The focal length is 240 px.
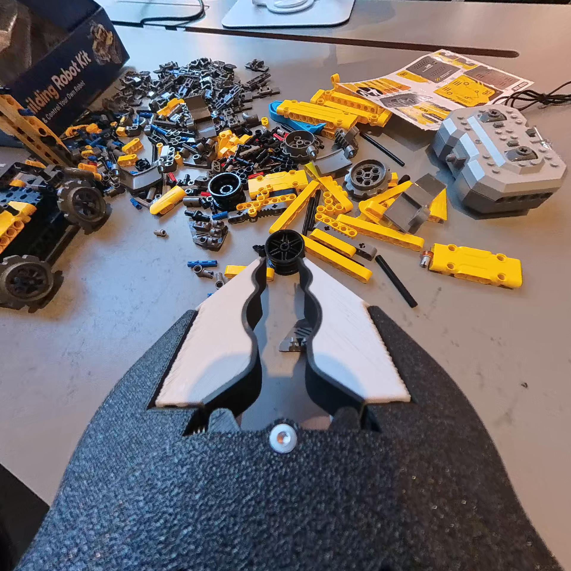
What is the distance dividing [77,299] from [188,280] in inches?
3.72

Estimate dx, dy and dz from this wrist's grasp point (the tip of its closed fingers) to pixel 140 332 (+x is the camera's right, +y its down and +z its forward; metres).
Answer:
(-0.109, 0.050, 0.028)

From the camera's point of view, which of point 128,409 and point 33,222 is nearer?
point 128,409

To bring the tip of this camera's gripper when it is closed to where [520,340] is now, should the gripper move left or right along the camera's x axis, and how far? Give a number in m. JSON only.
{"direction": "right", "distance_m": 0.152}

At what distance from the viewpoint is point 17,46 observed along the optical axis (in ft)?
0.900

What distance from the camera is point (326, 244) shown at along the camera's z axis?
0.198 meters

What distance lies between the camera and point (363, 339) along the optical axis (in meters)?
0.082

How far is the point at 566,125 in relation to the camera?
0.241 metres

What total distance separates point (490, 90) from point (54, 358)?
1.649ft

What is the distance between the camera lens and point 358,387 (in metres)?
0.066

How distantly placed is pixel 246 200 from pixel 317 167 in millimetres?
74

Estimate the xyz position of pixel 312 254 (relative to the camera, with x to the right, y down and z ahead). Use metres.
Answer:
(0.022, -0.025, 0.198)

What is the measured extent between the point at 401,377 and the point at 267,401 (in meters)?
0.105

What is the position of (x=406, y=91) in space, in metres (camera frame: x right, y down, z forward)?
(0.144, -0.231, 0.285)

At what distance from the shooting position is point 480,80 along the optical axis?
0.285 m

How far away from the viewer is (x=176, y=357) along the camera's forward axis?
75 mm

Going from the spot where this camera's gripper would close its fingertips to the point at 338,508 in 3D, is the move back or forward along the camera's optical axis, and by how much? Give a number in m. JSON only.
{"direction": "back", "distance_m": 0.111}

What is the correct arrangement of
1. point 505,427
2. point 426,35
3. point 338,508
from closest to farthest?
point 338,508
point 505,427
point 426,35

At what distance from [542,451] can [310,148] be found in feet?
0.835

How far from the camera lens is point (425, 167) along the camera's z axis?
0.232 m

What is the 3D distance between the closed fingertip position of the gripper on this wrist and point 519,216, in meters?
0.202

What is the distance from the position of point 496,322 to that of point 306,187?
0.592 feet

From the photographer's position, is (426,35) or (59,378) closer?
(59,378)

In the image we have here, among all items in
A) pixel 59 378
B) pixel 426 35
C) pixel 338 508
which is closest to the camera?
pixel 338 508

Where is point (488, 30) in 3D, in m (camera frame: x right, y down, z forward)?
(0.290, -0.364, 0.342)

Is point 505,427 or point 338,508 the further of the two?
point 505,427

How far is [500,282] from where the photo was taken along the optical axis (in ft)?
0.550
